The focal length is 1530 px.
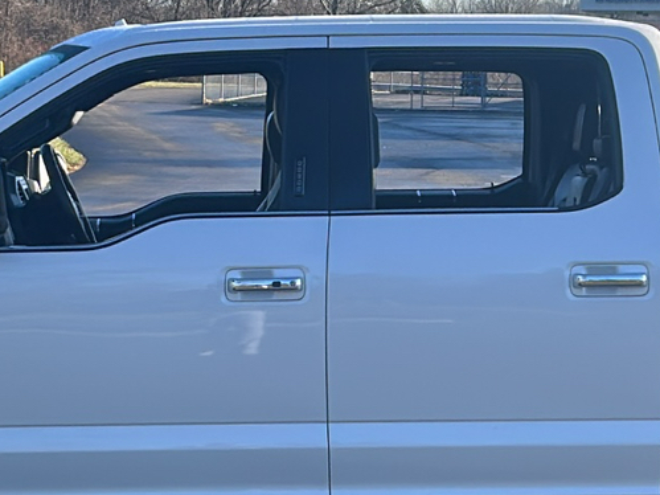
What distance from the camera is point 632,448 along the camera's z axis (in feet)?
16.0

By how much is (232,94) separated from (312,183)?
582mm

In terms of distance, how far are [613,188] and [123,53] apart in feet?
5.43

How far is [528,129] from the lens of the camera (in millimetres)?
5698

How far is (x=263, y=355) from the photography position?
15.7 ft

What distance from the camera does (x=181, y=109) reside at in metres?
6.02

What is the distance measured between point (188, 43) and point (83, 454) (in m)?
1.38

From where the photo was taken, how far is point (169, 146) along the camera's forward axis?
764 cm

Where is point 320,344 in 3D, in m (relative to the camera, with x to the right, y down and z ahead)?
(-0.03, 0.30, 4.78)

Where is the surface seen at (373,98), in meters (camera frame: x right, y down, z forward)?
(0.14, -0.49, 5.06)

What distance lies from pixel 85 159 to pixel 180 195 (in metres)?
1.66

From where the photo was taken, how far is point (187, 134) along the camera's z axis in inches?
284

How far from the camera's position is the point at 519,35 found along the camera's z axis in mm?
5172

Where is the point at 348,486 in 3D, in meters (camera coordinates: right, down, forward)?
(0.06, 0.75, 4.86)

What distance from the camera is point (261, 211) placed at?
16.3ft

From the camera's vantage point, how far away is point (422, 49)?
5.07 m
